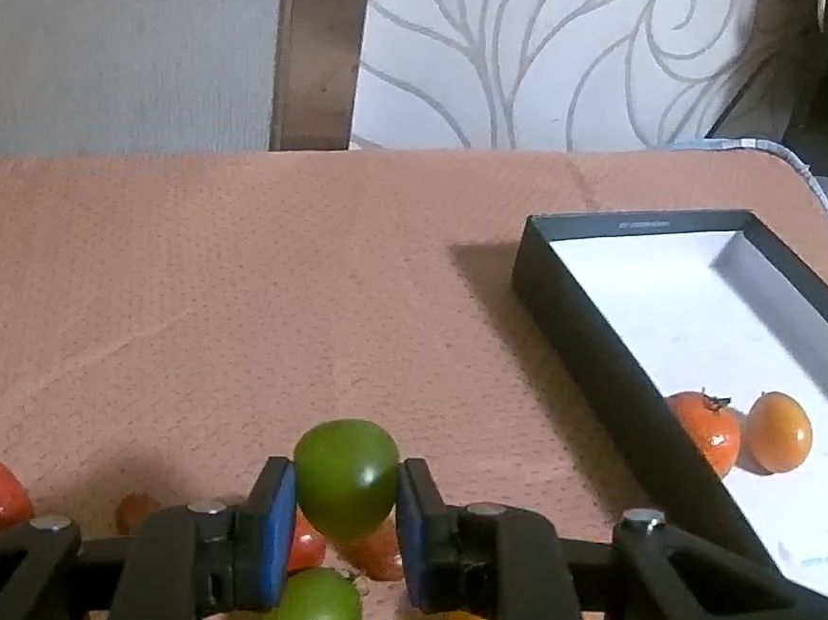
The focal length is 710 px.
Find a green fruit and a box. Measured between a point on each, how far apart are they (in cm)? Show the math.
Green fruit: pixel (346, 462), depth ≈ 14.6 cm
Box: pixel (653, 308), depth ≈ 36.9 cm
Difference in the image plane ≈ 17.2 cm
Depth difference = 36.9 - 14.6 = 22.3 cm
Distance = √(difference in the image plane² + depth difference²) = √(17.2² + 22.3²) = 28.2 cm
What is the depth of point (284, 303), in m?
0.340
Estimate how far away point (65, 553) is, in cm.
8.6
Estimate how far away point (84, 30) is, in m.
0.426
